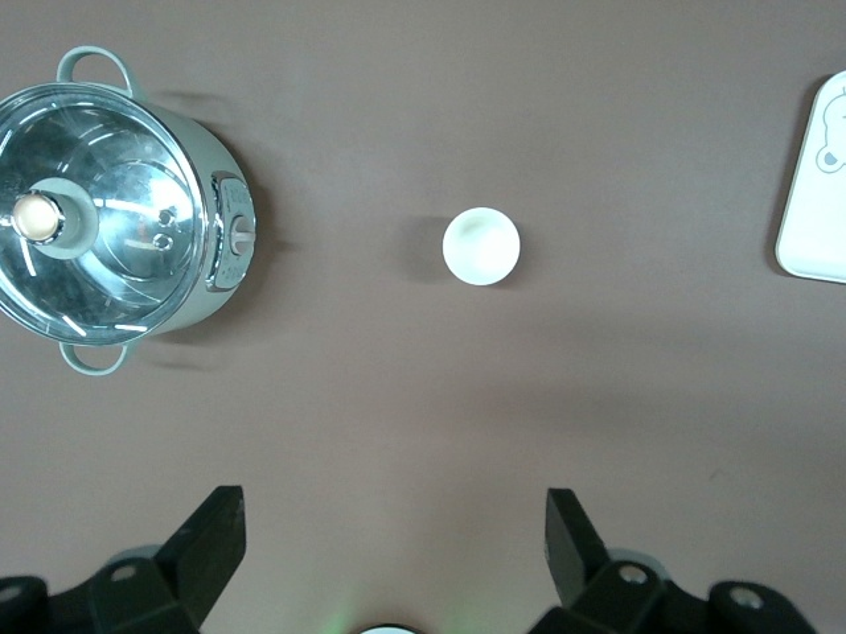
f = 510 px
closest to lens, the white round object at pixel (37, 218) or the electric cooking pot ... white round object
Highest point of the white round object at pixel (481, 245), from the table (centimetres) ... 8
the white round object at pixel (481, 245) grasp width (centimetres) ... 8
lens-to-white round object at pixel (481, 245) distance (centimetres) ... 52
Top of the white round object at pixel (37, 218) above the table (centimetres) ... 19
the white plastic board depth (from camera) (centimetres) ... 57
